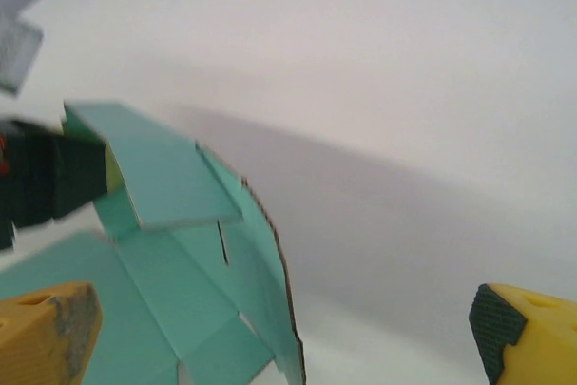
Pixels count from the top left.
The paper box at x=167, y=251 lies ahead of the gripper tips, along the gripper axis, by seventeen centimetres.
